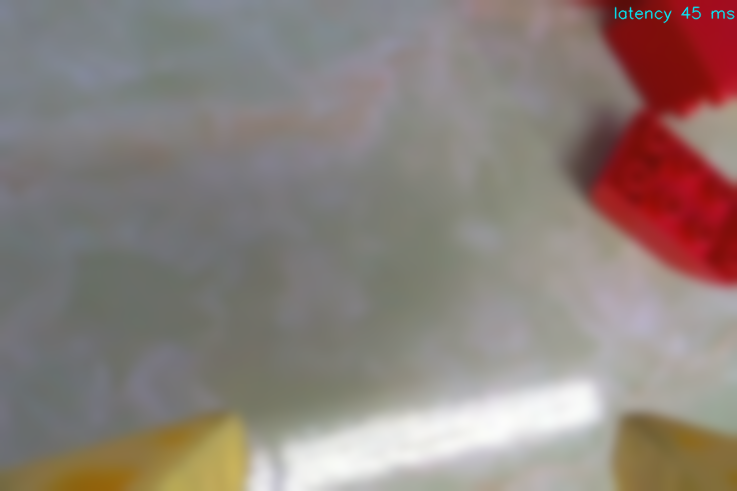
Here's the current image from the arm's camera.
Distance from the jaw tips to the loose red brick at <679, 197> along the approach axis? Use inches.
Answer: Approx. 3.5 inches.
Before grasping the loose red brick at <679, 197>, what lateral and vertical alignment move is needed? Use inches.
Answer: 3.2 inches to the right; 0.1 inches up.
